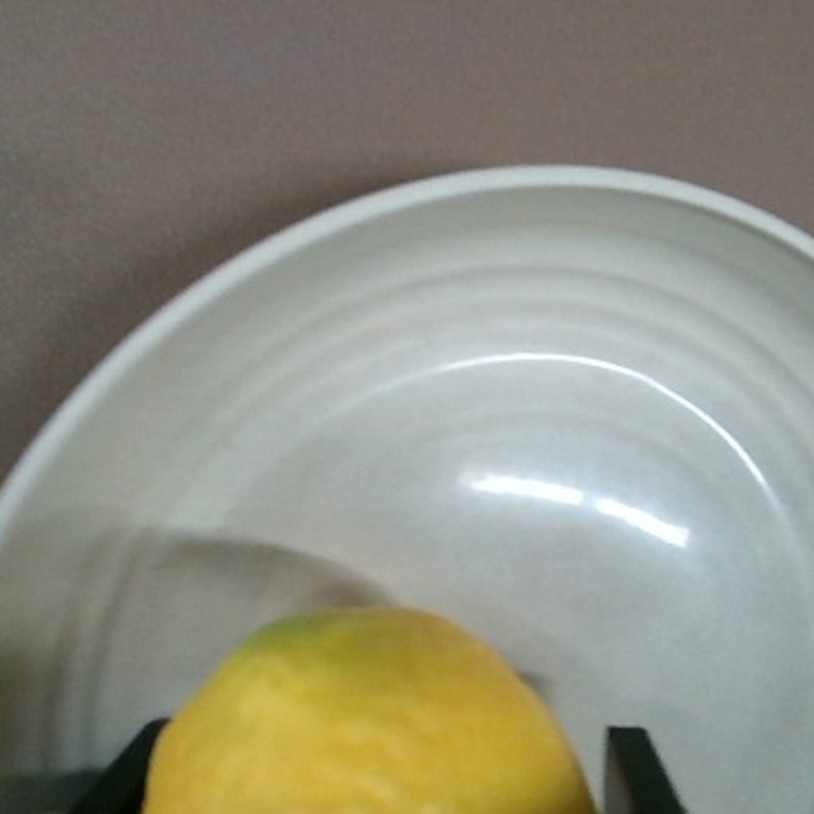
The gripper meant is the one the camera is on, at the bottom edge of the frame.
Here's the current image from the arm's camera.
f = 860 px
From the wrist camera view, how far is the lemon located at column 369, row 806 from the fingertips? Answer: roughly 0.063 metres
